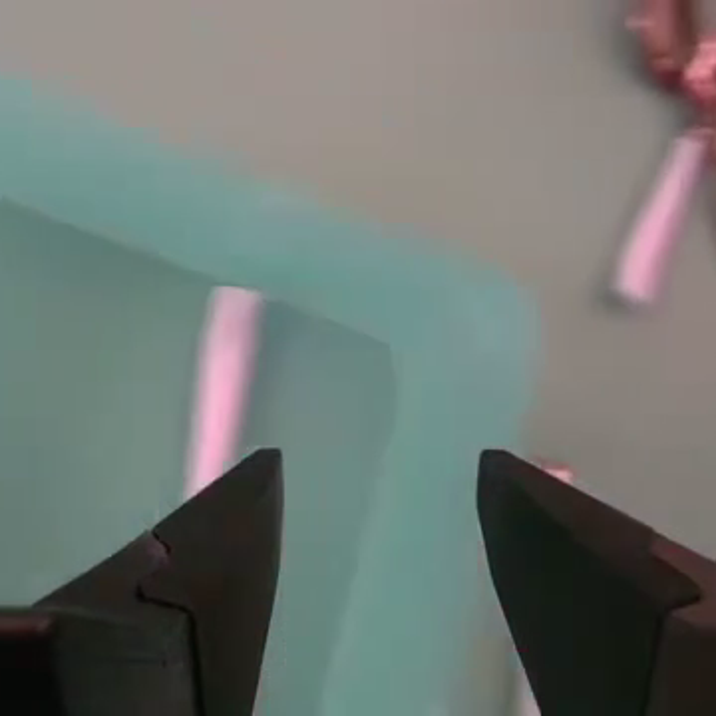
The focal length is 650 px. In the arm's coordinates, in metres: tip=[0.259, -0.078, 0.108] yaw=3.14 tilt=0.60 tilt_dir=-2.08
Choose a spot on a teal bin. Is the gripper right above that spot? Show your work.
Teal bin: pixel (456, 341)
Going straight down, the gripper lands at: (248, 477)
Offset right in the image ≈ 0.078 m
Offset up in the image ≈ 0.050 m
Image right, in the arm's axes = (cos(yaw), sin(yaw)) = (cos(3.14), sin(3.14)) = (-1.000, 0.002)
Image up, in the arm's axes = (-sin(yaw), cos(yaw)) = (-0.002, -1.000)
Move = offset right × image right + offset up × image up = 0.078 × (-1.000, 0.002) + 0.050 × (-0.002, -1.000) = (-0.078, -0.050) m
Target = tip + move = (0.259, -0.078) + (-0.078, -0.050) = (0.181, -0.128) m
Distance to move = √((-0.078)² + (-0.050)²) = 0.093 m
Lined up (within 0.02 m)? 0.093 ≥ 0.02, so no
